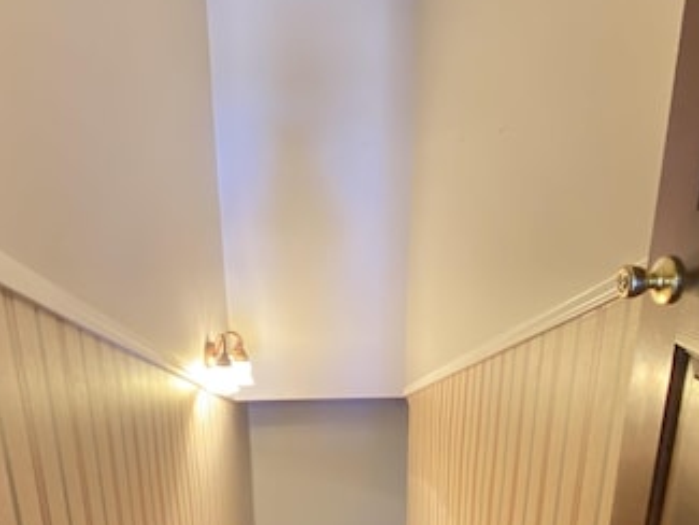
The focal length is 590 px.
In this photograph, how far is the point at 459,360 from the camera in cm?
218

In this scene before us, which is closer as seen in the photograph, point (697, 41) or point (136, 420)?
point (697, 41)

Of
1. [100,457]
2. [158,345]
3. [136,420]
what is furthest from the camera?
[158,345]

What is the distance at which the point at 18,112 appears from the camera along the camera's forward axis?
3.51 feet

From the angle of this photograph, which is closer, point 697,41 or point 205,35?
point 697,41

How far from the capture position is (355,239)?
3.49 meters

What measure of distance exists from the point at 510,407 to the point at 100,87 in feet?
4.39

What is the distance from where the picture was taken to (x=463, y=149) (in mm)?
2236

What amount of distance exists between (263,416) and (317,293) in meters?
1.17

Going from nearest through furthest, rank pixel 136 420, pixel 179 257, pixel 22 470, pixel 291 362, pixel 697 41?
pixel 697 41 → pixel 22 470 → pixel 136 420 → pixel 179 257 → pixel 291 362

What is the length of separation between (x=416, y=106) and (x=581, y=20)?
6.73ft

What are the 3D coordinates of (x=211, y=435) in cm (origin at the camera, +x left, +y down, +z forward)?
(65, 83, 266)

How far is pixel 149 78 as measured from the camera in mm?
1985

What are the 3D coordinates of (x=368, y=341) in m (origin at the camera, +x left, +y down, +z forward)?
(-0.11, 0.51, 3.63)

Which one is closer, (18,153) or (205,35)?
(18,153)

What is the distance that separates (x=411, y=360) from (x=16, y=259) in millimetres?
2565

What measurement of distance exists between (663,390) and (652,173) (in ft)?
1.20

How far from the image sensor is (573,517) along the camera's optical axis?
1159 millimetres

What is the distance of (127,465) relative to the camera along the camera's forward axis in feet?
4.71

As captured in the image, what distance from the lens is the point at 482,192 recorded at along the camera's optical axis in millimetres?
1963

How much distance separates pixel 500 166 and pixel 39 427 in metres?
1.38

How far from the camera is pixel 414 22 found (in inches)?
127

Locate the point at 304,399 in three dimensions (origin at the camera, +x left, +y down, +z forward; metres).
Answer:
(0.31, 0.93, 3.80)
